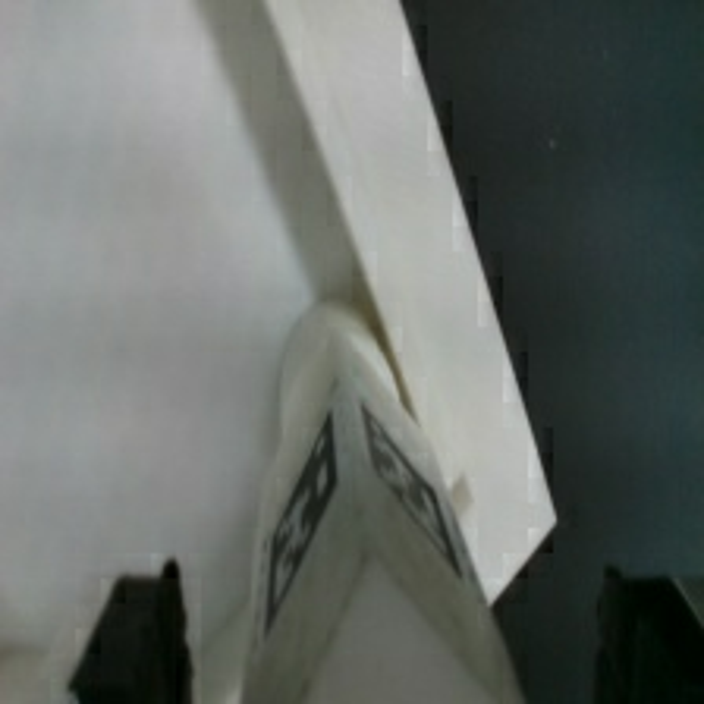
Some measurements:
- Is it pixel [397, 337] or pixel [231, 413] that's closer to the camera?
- Pixel [397, 337].
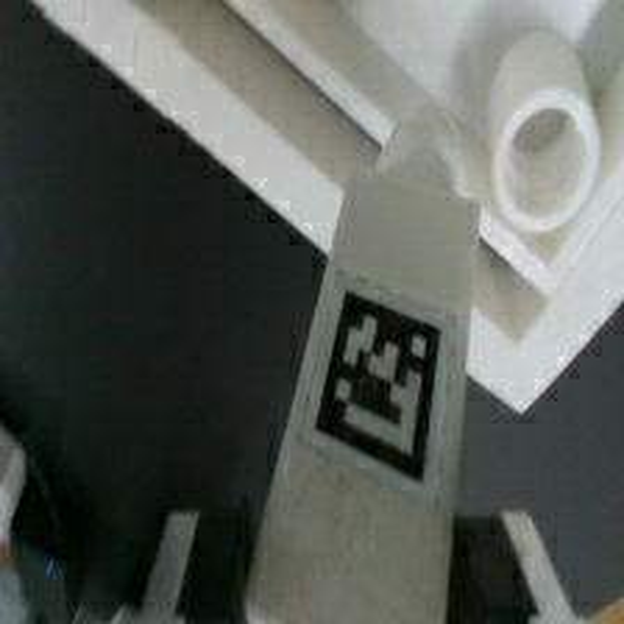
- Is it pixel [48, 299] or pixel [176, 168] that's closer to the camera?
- Pixel [176, 168].
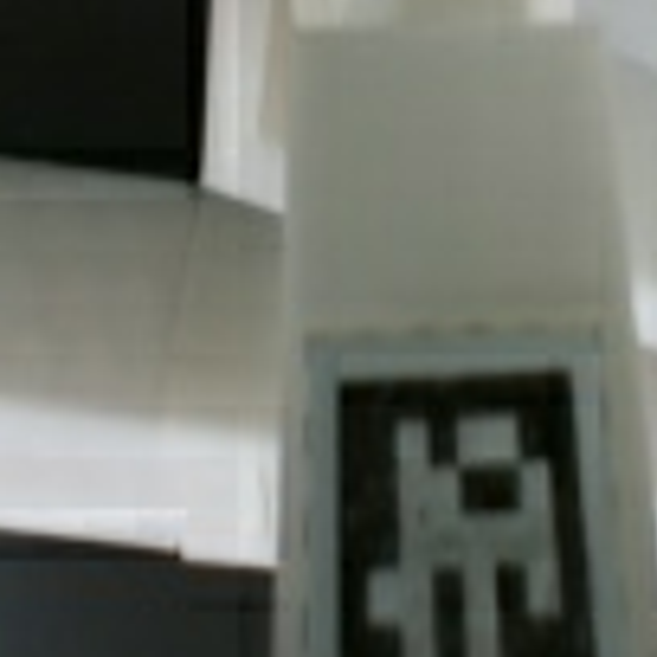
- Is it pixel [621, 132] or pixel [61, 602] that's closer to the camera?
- Pixel [621, 132].
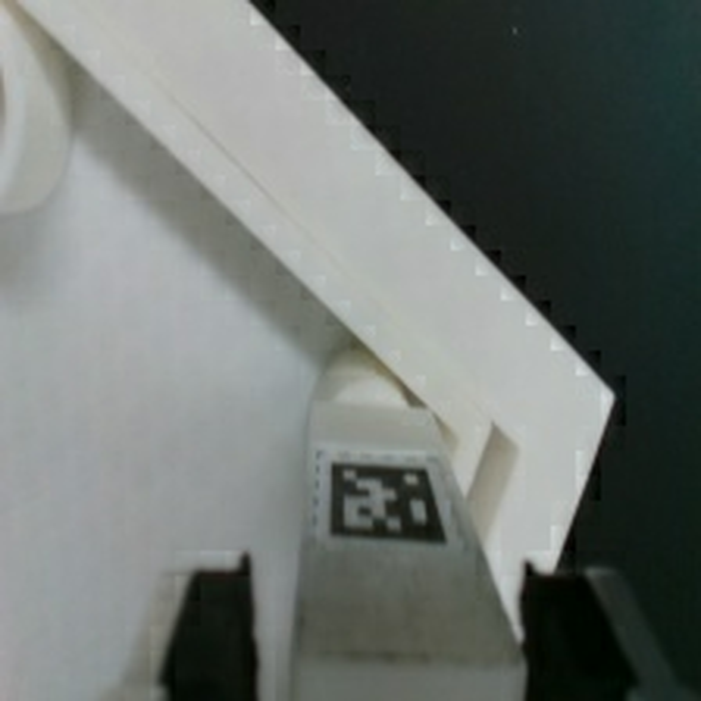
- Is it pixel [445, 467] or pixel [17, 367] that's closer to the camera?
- Pixel [445, 467].
